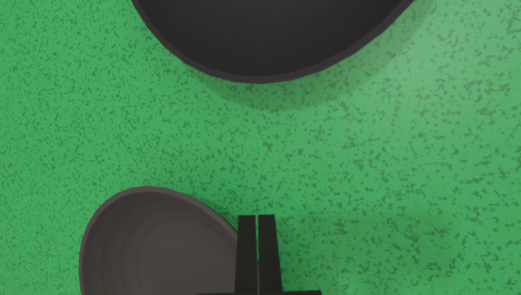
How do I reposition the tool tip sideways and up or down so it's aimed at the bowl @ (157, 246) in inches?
left by 2.3 / down by 1.8
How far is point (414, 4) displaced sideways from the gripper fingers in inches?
right by 2.6
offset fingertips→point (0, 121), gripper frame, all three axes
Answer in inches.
left by 7.5 / up by 0.4 / forward by 5.3
